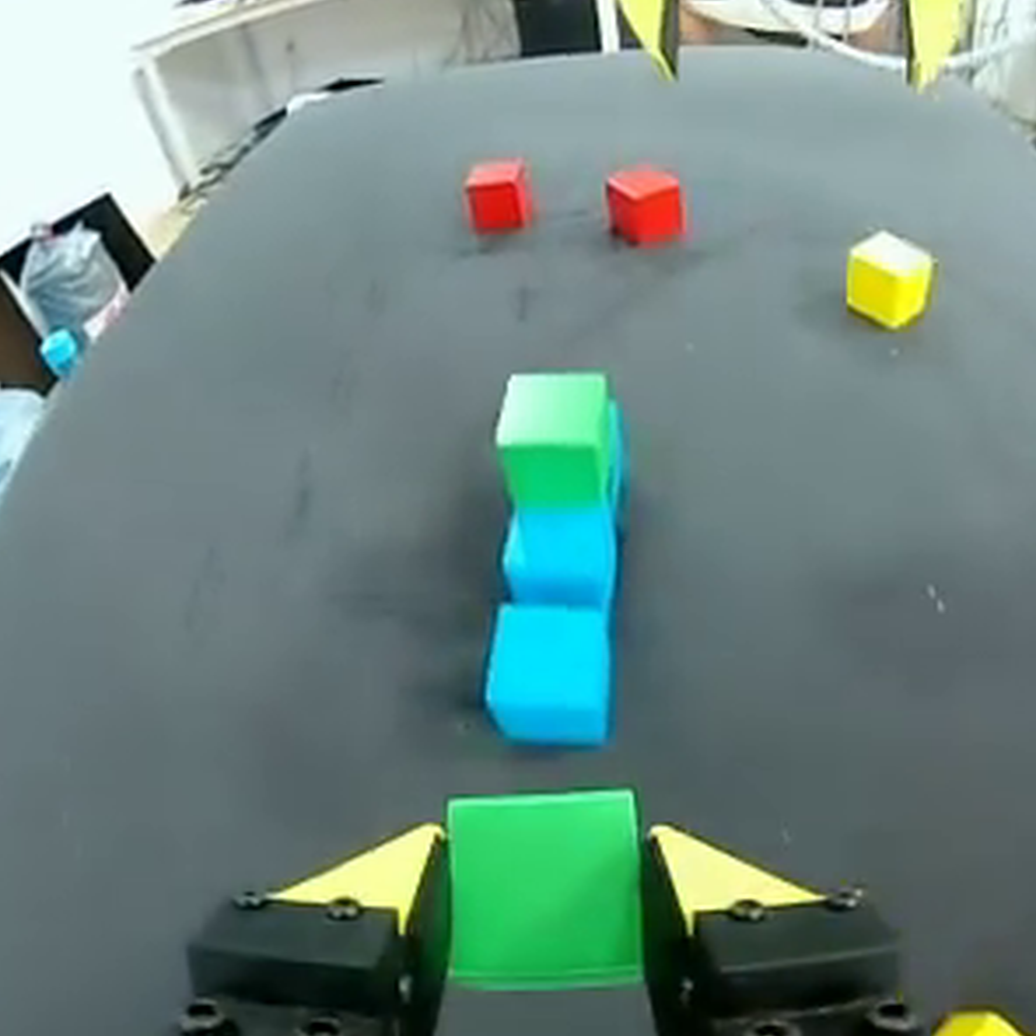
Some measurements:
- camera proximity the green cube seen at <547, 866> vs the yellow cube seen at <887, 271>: the green cube
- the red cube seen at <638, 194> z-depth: 14 inches
